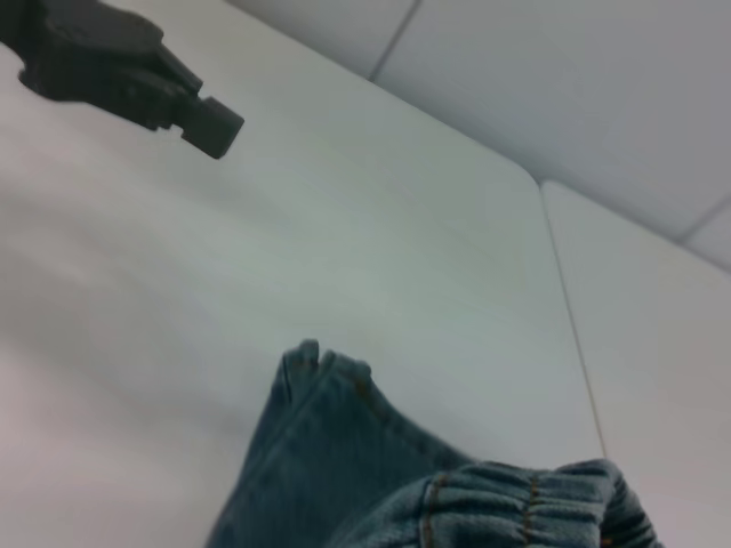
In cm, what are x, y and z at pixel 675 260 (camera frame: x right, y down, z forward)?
(30.9, -1.5, 71.4)

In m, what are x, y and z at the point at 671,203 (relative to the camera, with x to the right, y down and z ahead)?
(0.297, -0.072, 0.696)

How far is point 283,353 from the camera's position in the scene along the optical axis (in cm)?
37.1

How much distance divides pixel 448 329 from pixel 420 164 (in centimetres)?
17.6

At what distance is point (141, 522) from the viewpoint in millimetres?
283

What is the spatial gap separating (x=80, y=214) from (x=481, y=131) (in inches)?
15.96

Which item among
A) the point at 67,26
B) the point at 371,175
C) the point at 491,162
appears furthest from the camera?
the point at 491,162

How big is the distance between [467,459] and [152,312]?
18.8cm

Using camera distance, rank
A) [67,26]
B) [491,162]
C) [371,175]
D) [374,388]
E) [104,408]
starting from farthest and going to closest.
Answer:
[491,162] > [371,175] > [374,388] > [104,408] > [67,26]

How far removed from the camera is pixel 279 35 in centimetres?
59.6

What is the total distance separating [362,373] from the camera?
37.7 centimetres

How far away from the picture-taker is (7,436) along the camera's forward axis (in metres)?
0.278

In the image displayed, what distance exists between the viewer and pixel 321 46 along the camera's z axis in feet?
2.027

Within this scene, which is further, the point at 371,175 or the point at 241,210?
the point at 371,175

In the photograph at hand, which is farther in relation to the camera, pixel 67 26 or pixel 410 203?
pixel 410 203

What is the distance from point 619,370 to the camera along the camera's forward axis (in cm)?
53.7

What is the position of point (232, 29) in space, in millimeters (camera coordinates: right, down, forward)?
(-114, -200, 565)

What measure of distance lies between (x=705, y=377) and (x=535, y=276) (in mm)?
178

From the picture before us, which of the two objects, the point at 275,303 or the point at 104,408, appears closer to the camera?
the point at 104,408

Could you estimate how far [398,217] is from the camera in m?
0.516

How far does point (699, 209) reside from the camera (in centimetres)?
69.8

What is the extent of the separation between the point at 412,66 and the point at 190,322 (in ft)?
1.191

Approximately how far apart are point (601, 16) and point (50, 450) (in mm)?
516
